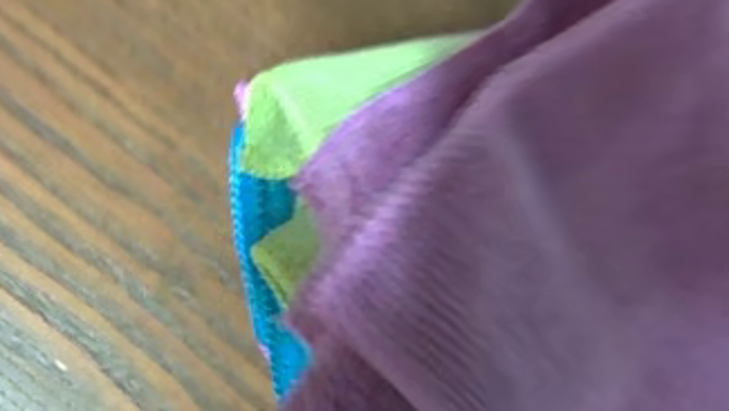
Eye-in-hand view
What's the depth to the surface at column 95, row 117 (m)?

0.237 meters

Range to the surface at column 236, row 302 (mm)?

241 millimeters

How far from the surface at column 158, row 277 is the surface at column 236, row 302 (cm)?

2.5 centimeters

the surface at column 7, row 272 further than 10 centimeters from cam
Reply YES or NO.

YES

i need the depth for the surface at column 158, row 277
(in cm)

23.6 centimeters

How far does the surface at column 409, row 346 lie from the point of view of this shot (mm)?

128 millimeters

